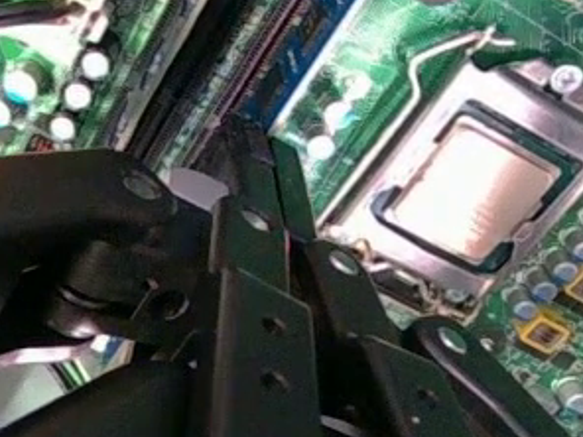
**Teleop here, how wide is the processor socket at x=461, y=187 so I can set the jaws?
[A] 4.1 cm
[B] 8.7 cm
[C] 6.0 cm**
C

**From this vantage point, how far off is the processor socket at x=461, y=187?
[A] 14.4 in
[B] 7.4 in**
B

